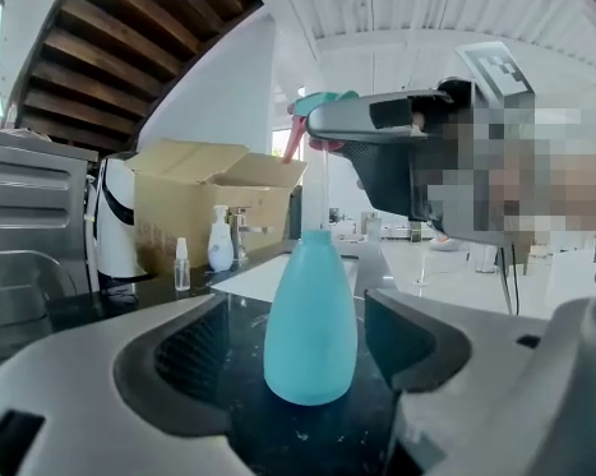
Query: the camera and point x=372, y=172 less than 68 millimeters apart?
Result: no
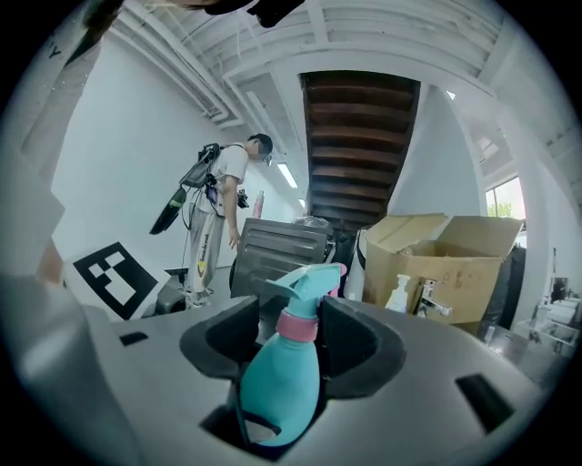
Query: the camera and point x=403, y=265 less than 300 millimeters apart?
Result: no
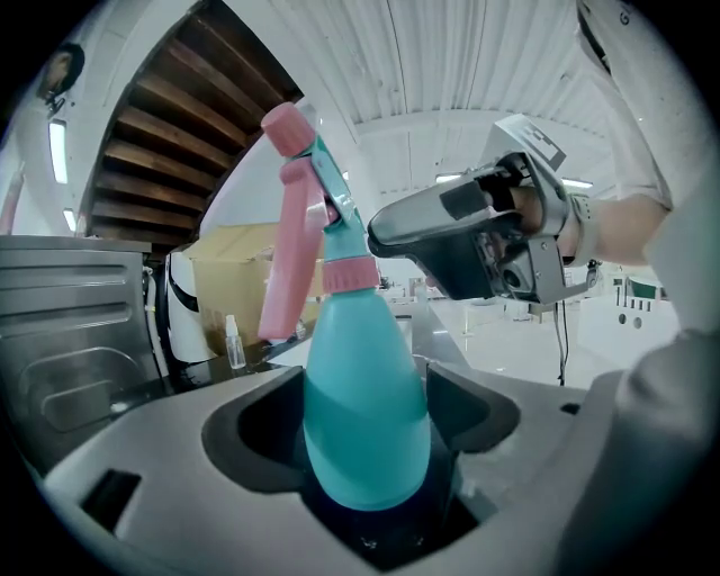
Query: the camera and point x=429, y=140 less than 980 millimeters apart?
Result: no
